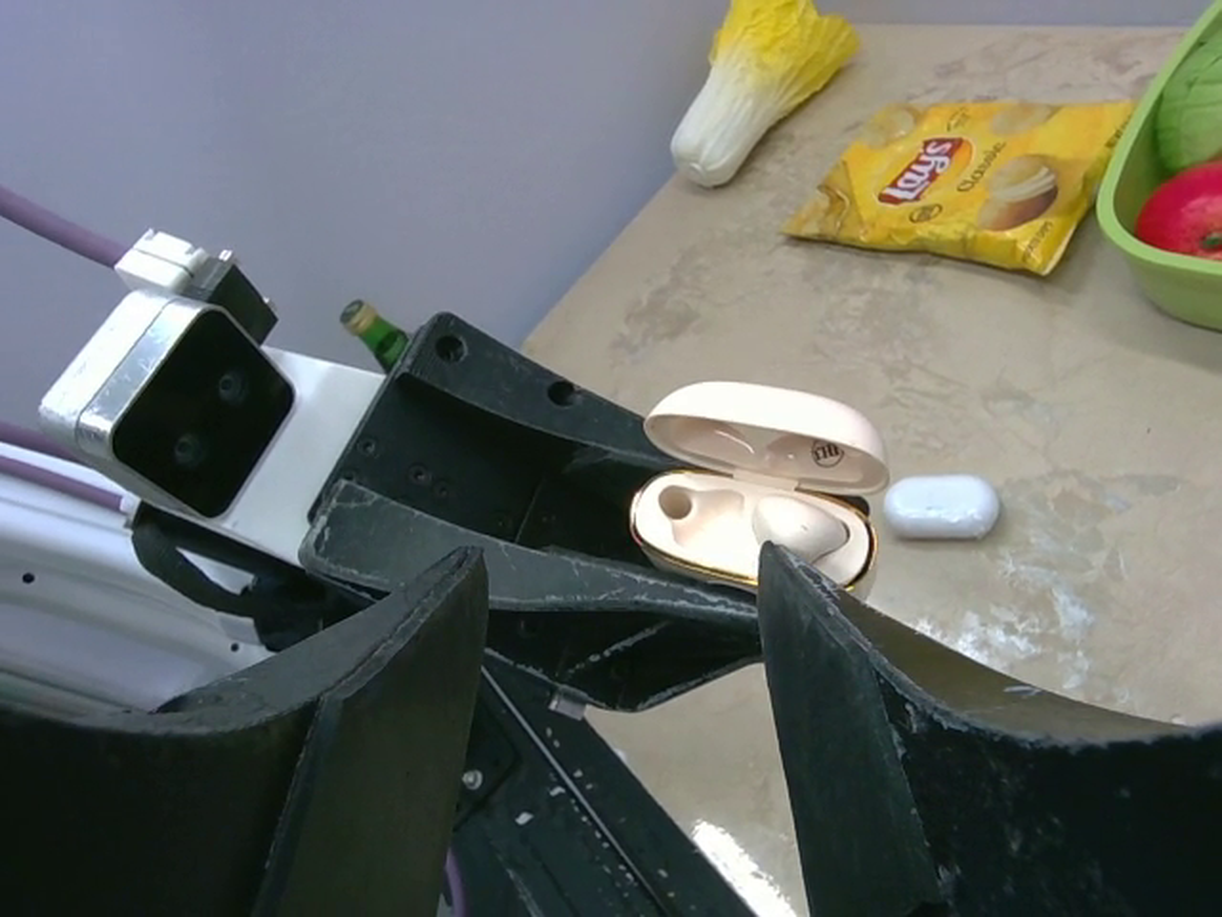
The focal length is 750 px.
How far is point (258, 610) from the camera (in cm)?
28.0
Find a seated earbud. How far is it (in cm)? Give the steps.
Pixel: (791, 524)
Opposite edges: (755, 513), (843, 545)
Apparent size = √((843 - 755)² + (545 - 513)²) = 94 px
True size ≈ 1.9 cm
Depth = focal length × true size / apparent size = 750 × 1.9 / 94 = 15.2 cm
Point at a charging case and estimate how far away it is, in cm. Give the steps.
Pixel: (799, 447)
Opposite edges: (745, 586), (776, 388)
Apparent size = √((776 - 745)² + (586 - 388)²) = 200 px
True size ≈ 4.1 cm
Depth = focal length × true size / apparent size = 750 × 4.1 / 200 = 15.4 cm
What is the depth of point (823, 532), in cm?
15.1
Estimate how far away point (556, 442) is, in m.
0.194
